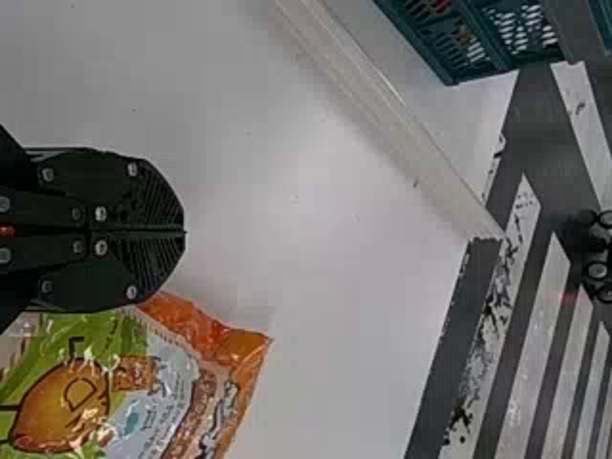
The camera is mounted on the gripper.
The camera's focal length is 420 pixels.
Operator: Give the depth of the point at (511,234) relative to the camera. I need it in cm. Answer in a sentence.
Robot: In this image, the depth of the point at (511,234) is roughly 247.3 centimetres.
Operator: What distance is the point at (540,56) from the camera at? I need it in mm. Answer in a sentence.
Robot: From the viewpoint of this photo, the point at (540,56) is 387 millimetres away.
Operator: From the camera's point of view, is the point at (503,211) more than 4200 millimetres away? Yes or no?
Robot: No.
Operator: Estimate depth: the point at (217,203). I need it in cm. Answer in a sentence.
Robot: In camera coordinates, the point at (217,203) has a depth of 27.8 centimetres.
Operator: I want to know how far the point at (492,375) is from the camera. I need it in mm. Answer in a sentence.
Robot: In this image, the depth of the point at (492,375) is roughly 2417 millimetres.
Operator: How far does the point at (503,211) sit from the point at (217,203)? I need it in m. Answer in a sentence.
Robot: The real-world distance between the point at (217,203) and the point at (503,211) is approximately 2.411 metres.
